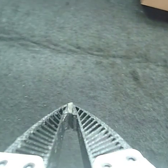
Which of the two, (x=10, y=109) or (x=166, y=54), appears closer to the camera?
(x=10, y=109)

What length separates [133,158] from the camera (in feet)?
0.254

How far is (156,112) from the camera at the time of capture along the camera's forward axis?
0.535 feet

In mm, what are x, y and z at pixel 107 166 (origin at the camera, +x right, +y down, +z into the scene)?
(10, 37, 75)

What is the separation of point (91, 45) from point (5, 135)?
0.116 metres

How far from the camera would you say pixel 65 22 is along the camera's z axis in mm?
176

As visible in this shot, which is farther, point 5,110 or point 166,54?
point 166,54

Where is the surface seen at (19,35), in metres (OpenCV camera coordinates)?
(-0.064, -0.048, 0.163)

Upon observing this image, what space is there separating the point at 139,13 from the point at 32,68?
14.0cm

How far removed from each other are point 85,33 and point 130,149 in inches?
5.12

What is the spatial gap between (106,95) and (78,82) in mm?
31

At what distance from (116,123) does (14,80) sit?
0.334 feet

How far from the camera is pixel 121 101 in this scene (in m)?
0.160

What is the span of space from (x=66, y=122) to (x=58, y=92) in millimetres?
40

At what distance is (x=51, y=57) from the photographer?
0.162 meters

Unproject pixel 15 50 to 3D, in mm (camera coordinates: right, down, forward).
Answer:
(-66, -32, 158)

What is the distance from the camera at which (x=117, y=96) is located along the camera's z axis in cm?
16.1

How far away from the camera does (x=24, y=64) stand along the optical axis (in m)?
0.155

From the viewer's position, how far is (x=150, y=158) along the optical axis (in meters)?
0.149

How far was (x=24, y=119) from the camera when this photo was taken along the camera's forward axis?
142mm
